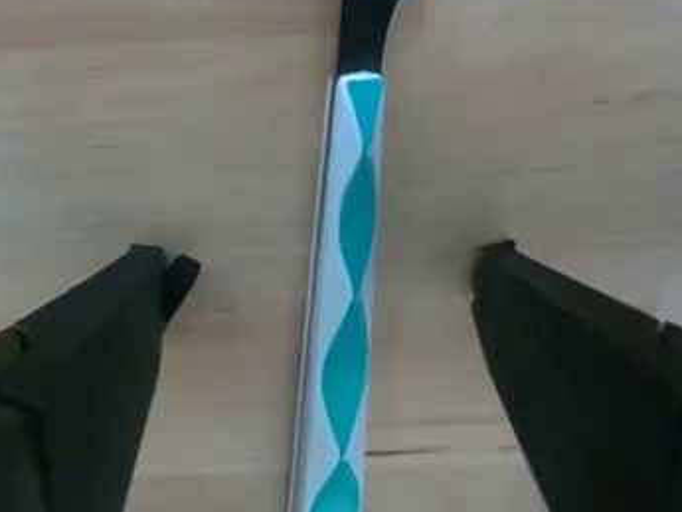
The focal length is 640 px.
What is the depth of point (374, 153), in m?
0.096
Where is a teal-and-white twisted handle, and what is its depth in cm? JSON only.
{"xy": [327, 497], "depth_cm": 12.6}
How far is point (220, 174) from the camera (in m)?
0.097
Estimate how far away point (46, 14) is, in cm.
8.6
